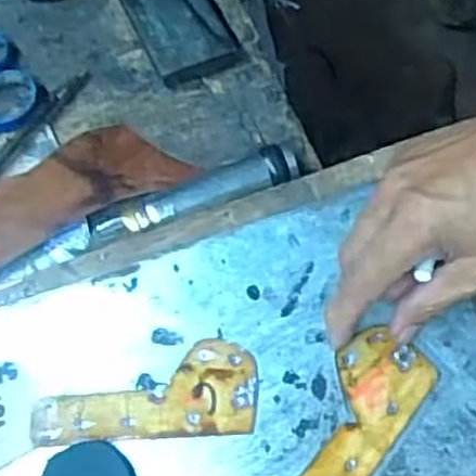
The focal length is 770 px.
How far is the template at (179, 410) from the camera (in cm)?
40.6
